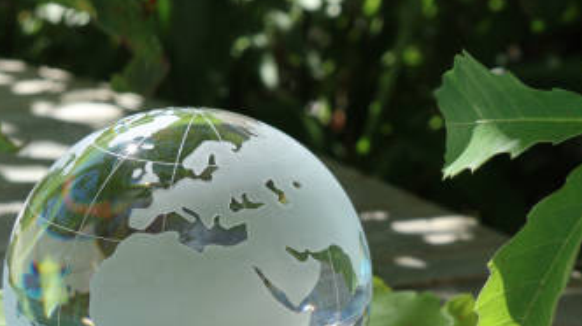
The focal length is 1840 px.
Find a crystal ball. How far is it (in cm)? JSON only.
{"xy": [186, 286], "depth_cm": 39.4}
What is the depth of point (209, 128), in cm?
42.1
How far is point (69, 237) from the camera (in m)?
0.408
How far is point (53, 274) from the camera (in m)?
0.408
